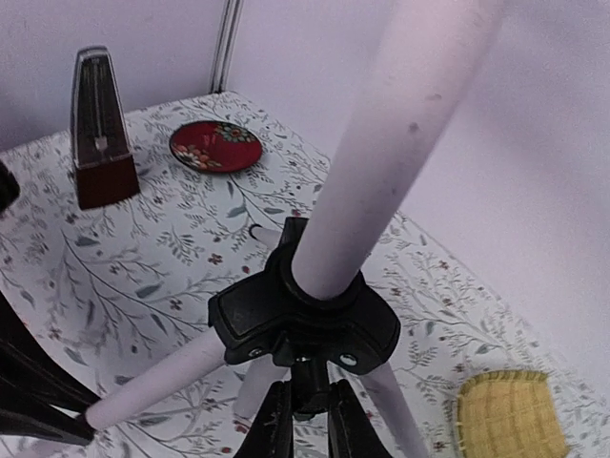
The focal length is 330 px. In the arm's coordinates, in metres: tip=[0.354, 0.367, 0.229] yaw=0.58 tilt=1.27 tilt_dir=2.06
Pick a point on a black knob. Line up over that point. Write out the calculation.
Black knob: pixel (312, 382)
Spot straight below the gripper: (245, 457)
Offset right in the picture ~ -0.002 m
Offset up in the picture ~ 0.000 m
Picture right, in the arm's axes = (cos(yaw), sin(yaw)) = (cos(0.58), sin(0.58)) = (0.836, 0.548)
Picture up, in the arm's axes = (-sin(yaw), cos(yaw)) = (-0.548, 0.836)
Move = offset right * picture right + offset up * picture up = -0.002 * (0.836, 0.548) + 0.000 * (-0.548, 0.836) = (-0.002, -0.001) m
New position = tip + move = (0.354, 0.367) + (-0.002, -0.001) = (0.352, 0.366) m
Distance to move = sqrt((-0.002)**2 + (-0.001)**2) = 0.002 m
Lined up to begin with (within 0.02 m)? 0.002 < 0.02, so yes
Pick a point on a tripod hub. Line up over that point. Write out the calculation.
Tripod hub: pixel (305, 320)
Spot straight below the gripper: (245, 457)
Offset right in the picture ~ -0.007 m, ignoring height (the point only appears right of the landing spot because of the viewpoint)
Offset up in the picture ~ 0.015 m
Picture right, in the arm's axes = (cos(yaw), sin(yaw)) = (cos(0.58), sin(0.58)) = (0.836, 0.548)
Picture up, in the arm's axes = (-sin(yaw), cos(yaw)) = (-0.548, 0.836)
Move = offset right * picture right + offset up * picture up = -0.007 * (0.836, 0.548) + 0.015 * (-0.548, 0.836) = (-0.014, 0.009) m
New position = tip + move = (0.354, 0.367) + (-0.014, 0.009) = (0.340, 0.376) m
Distance to move = sqrt((-0.014)**2 + 0.009**2) = 0.017 m
Lined up to begin with (within 0.02 m)? 0.017 < 0.02, so yes
